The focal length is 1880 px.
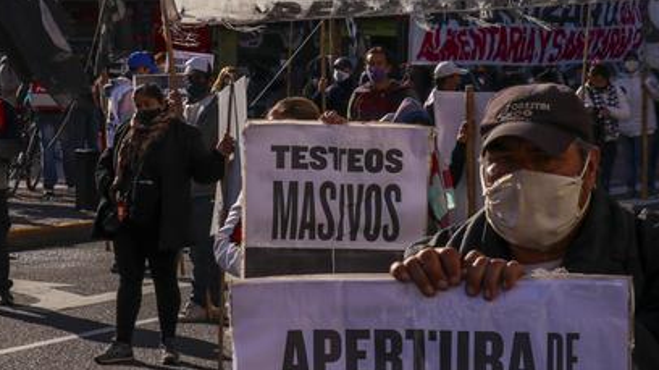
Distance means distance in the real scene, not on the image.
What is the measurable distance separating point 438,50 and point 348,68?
144 centimetres

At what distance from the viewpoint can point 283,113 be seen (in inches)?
384

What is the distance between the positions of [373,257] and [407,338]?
219 inches

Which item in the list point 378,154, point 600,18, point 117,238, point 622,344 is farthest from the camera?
point 600,18

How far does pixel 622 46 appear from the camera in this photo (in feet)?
83.2

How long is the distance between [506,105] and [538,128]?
129 mm

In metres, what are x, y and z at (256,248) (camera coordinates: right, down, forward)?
(-0.36, 0.31, 9.18)

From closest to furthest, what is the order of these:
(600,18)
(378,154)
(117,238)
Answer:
(378,154)
(117,238)
(600,18)

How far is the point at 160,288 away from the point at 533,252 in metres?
7.94

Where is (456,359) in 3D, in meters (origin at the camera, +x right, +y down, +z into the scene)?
(0.24, 0.33, 3.59)

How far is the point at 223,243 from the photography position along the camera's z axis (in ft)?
31.1

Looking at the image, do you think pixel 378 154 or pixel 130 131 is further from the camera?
pixel 130 131

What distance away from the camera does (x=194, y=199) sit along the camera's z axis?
13.5m

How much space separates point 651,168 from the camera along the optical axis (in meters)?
24.0

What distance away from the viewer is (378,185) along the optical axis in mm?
9127

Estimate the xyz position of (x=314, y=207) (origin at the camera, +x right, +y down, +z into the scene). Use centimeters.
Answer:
(-7, 11, 912)

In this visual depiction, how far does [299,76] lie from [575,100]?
38622mm

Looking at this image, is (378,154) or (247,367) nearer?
(247,367)

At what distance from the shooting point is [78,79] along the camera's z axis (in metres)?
11.3

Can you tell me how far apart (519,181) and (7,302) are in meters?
10.8

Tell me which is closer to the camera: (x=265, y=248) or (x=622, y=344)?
(x=622, y=344)

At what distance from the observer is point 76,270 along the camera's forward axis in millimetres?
16447

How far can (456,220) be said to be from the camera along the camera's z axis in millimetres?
10986
